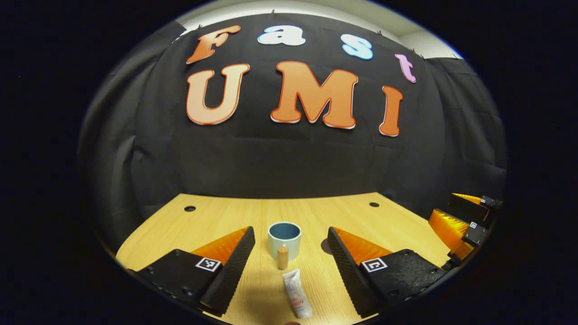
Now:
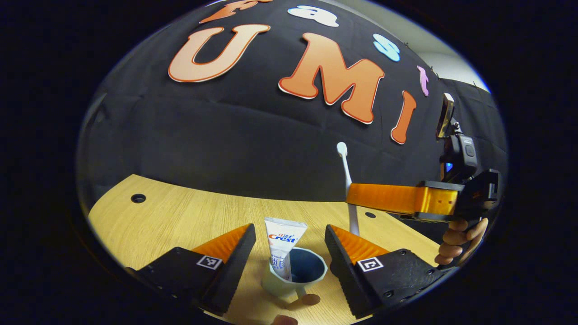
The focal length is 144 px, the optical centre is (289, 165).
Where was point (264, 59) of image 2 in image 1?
[255, 99]
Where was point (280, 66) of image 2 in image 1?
[268, 101]
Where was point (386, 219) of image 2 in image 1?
[389, 207]
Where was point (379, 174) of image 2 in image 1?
[378, 167]
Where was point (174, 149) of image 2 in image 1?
[211, 172]
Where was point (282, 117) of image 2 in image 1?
[280, 139]
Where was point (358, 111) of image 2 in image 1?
[339, 120]
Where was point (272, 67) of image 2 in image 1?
[262, 103]
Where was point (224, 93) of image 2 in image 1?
[236, 130]
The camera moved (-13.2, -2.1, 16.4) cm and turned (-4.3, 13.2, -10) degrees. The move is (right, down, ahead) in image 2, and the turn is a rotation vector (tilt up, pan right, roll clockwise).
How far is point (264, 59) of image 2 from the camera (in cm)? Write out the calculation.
In image 1: (255, 99)
Lens distortion: too large to triangulate
Depth ~ 35.5 cm
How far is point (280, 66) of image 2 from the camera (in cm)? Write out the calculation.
In image 1: (268, 101)
Lens distortion: too large to triangulate
Depth ~ 38.2 cm
